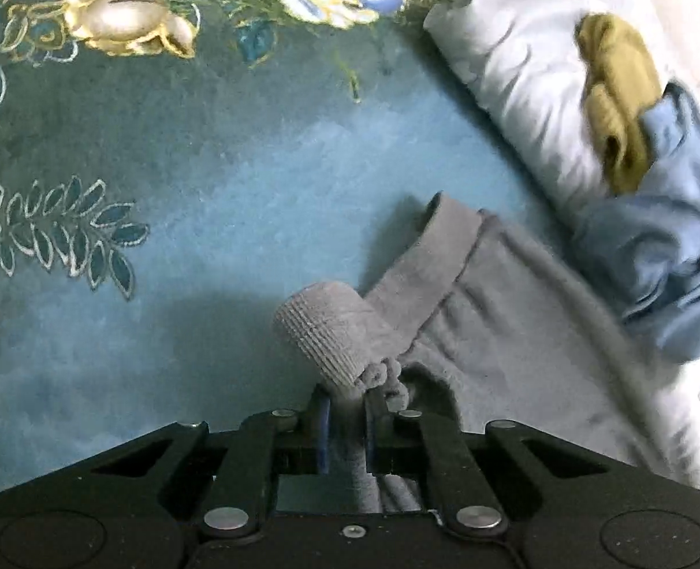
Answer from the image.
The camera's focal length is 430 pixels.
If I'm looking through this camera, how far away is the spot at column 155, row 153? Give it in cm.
24.5 centimeters
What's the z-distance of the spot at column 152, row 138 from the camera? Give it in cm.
24.7 centimeters
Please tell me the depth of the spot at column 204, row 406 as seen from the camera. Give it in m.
0.225 meters
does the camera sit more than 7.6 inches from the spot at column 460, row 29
yes
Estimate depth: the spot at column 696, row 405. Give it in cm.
40.4 centimeters
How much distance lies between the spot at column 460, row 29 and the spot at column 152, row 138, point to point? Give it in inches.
10.9 inches
